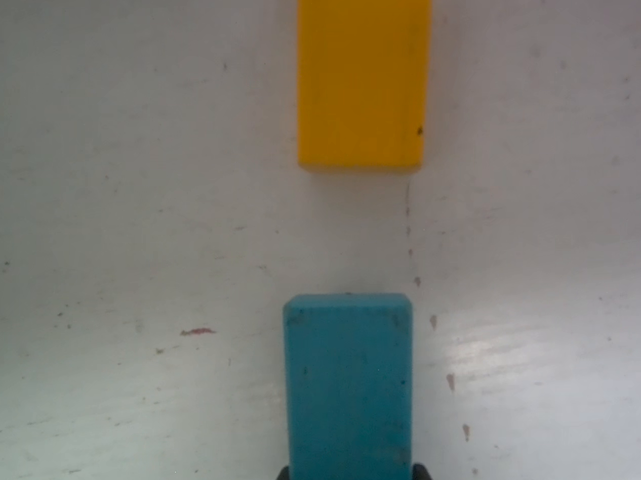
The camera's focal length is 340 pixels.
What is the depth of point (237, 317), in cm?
9.9
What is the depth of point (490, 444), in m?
0.105
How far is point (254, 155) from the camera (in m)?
0.090
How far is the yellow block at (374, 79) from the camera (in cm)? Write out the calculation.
Actual size ≈ 2.8 cm
Opposite edges: (298, 79), (426, 80)
Apparent size = sqrt((426 - 298)^2 + (80 - 79)^2) = 128 px
Depth = focal length * actual size / apparent size = 340 * 2.8 / 128 = 7.4 cm
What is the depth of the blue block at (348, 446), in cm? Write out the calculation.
Actual size ≈ 2.8 cm
Opposite edges: (289, 446), (410, 446)
Apparent size = 410 - 289 = 121 px
Depth = focal length * actual size / apparent size = 340 * 2.8 / 121 = 7.9 cm
